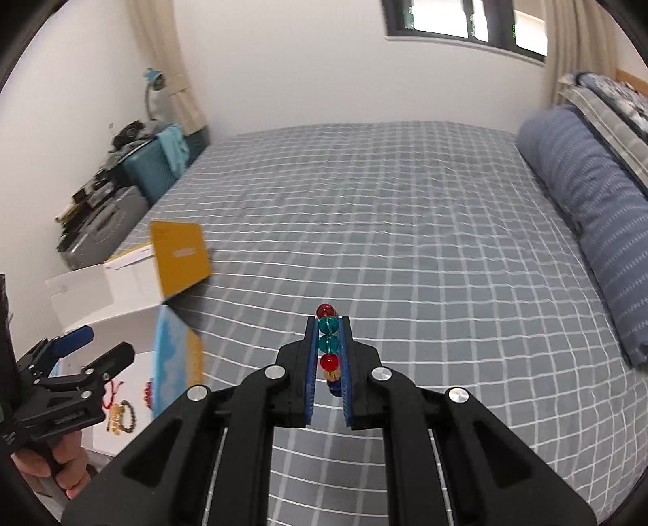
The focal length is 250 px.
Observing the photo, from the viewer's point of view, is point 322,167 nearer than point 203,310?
No

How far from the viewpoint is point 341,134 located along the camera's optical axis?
0.897m

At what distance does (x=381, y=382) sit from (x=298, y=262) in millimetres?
433

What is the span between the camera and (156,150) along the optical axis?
83.8 centimetres

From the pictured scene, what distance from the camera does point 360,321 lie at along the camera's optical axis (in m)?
0.381

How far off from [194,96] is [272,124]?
50.3 cm

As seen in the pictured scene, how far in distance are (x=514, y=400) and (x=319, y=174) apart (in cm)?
76.4

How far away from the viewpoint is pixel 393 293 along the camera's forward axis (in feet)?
1.353

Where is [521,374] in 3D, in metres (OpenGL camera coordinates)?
(0.280, -0.163, -0.258)

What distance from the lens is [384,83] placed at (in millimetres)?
800

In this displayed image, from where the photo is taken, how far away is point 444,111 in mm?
812

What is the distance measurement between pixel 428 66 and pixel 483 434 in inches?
43.49

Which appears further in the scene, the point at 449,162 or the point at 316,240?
the point at 449,162

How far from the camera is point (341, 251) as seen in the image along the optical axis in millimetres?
506

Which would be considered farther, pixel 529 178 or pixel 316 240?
pixel 529 178

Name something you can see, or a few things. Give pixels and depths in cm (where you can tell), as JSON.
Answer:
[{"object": "multicoloured bead bracelet", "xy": [328, 346]}, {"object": "box", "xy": [122, 291], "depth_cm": 48.4}]

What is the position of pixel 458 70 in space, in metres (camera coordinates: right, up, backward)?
(0.506, 0.766, -0.667)

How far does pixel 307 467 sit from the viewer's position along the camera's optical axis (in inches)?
9.22
